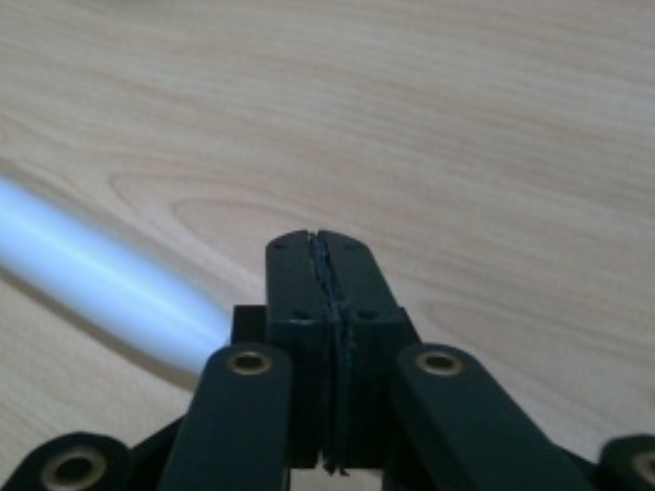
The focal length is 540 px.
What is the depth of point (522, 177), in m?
0.172
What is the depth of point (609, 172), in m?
0.169
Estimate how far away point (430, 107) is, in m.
0.192
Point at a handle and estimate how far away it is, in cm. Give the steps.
Position in the image: (40, 246)
Edge pixels: (26, 282), (67, 214)
Size in pixels = √((67 − 26)² + (282 − 214)²) = 79 px
Physical size ≈ 2.4 cm
Depth = focal length × physical size / size in pixels = 540 × 2.4 / 79 = 16.4 cm
